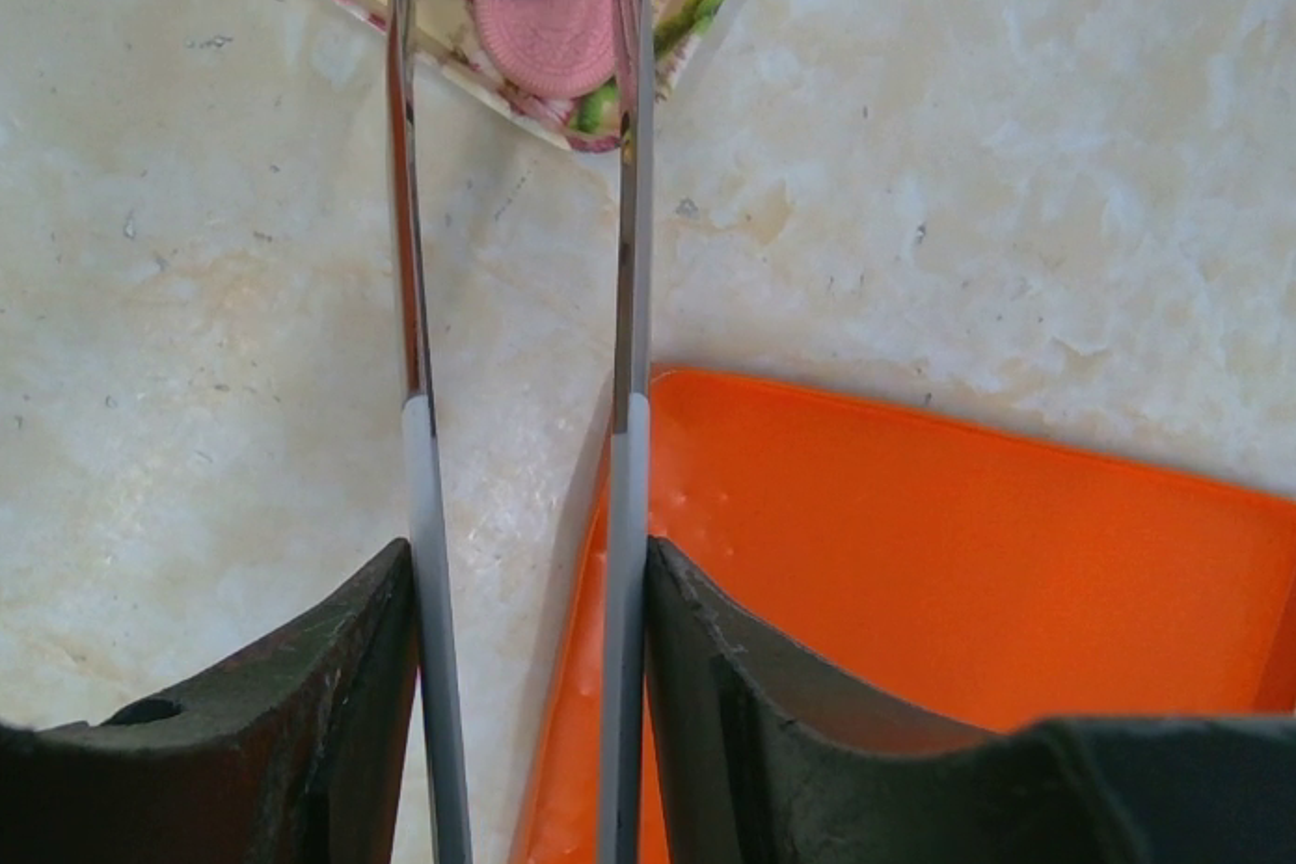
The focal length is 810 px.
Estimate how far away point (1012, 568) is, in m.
0.299
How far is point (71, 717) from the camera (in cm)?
22.7
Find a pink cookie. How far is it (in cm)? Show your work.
Location: (546, 28)
Edge pixels: (483, 44), (615, 44)
Size in the image = 615 - 483 = 132 px
Real size ~ 3.7 cm
Depth = focal length * real size / size in the image = 810 * 3.7 / 132 = 22.7 cm
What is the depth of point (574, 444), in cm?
25.0
